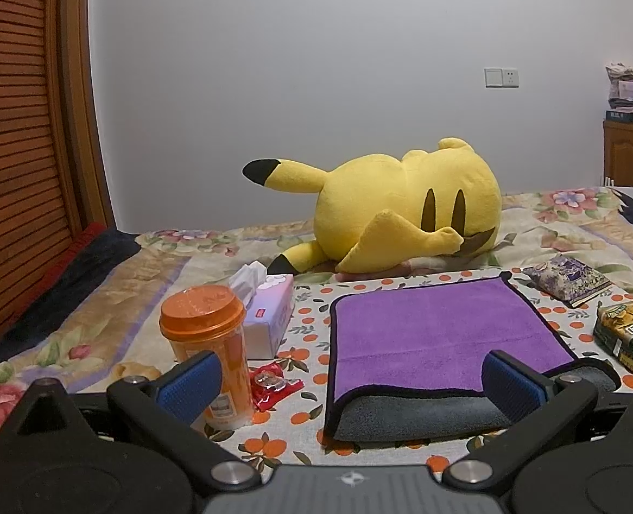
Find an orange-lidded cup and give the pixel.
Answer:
[207, 346]

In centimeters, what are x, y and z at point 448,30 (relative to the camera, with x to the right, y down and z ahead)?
(58.3, -105.1, 157.9)

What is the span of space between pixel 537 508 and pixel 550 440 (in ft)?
0.08

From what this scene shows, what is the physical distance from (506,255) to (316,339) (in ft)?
1.57

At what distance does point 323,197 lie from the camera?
0.80 metres

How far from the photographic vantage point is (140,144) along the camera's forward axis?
184.0 centimetres

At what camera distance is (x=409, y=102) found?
1711mm

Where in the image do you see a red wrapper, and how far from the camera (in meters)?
(272,381), 0.442 meters

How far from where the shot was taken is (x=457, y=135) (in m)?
1.75

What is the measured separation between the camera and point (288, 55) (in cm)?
167.0

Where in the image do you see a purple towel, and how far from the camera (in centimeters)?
[432, 335], 50.8 centimeters

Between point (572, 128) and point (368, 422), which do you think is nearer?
point (368, 422)

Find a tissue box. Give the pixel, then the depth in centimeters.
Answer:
[267, 313], 51.4 centimeters

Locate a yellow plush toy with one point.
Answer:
[400,205]

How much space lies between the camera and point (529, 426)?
0.228 ft

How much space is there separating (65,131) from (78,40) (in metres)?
1.17

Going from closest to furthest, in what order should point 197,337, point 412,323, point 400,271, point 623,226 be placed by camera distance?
1. point 197,337
2. point 412,323
3. point 400,271
4. point 623,226

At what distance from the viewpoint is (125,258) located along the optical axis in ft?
2.96

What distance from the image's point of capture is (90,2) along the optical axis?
157.9cm

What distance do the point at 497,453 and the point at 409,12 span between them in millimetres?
1933

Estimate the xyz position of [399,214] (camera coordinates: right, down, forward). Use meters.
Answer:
(0.158, -0.082, 0.759)

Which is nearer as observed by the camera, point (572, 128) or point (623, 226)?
point (623, 226)
